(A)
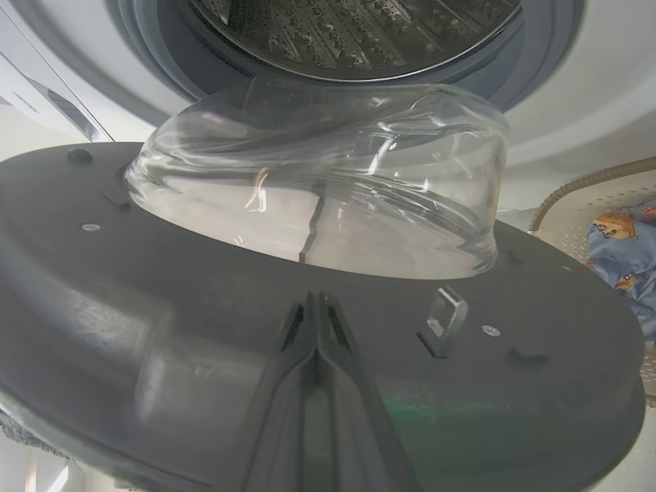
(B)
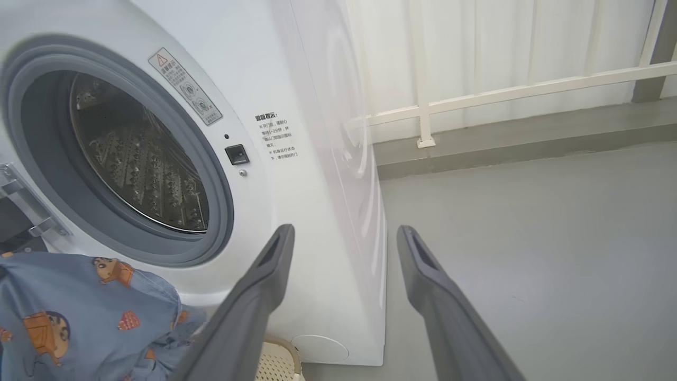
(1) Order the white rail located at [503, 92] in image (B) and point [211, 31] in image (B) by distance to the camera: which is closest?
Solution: Point [211, 31] in image (B)
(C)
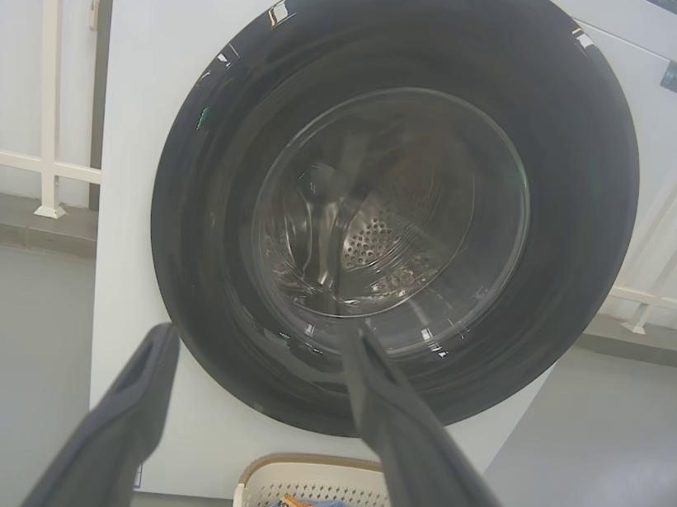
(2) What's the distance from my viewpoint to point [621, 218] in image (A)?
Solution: Approximately 399 mm
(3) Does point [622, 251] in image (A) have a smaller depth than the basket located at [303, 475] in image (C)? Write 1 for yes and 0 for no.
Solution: 1
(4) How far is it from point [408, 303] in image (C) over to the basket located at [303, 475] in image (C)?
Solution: Approximately 269 mm
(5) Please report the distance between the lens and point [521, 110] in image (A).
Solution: Approximately 292 mm
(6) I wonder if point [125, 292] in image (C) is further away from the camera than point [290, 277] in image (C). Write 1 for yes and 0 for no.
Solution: 0
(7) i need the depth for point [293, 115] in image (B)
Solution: Approximately 228 mm
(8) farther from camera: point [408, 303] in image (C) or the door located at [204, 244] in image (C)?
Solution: Point [408, 303] in image (C)
